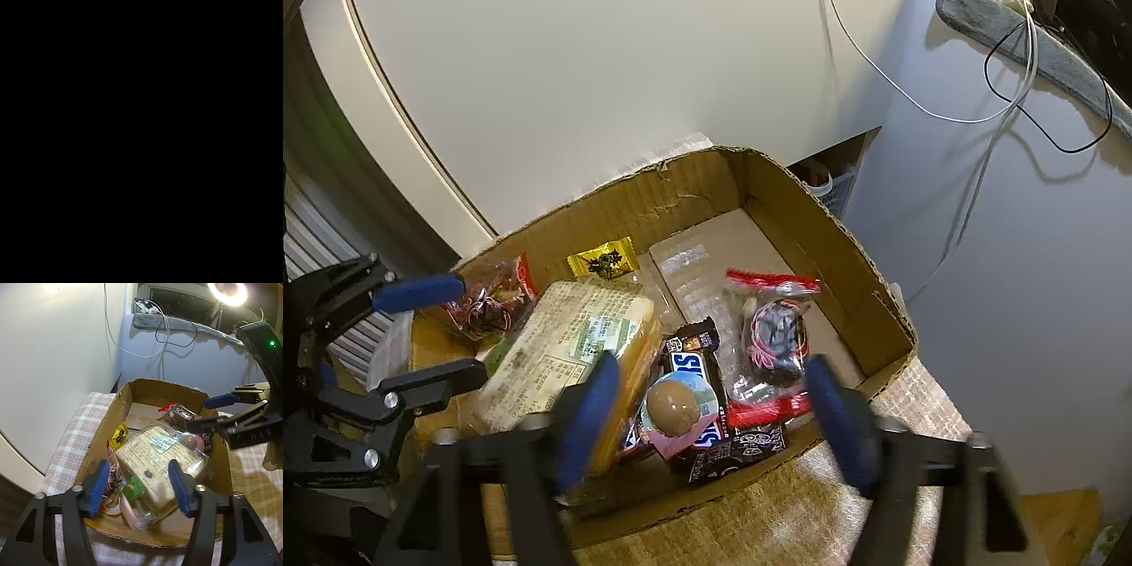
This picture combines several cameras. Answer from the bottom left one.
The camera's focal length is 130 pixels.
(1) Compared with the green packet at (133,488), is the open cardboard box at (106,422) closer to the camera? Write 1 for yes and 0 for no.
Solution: 0
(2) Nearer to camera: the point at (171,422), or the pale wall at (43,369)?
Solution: the pale wall at (43,369)
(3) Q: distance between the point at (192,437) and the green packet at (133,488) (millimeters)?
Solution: approx. 122 millimeters
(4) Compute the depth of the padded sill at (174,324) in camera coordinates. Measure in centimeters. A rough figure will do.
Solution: approx. 47 centimeters
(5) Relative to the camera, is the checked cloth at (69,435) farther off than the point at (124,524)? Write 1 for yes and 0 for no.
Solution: 1
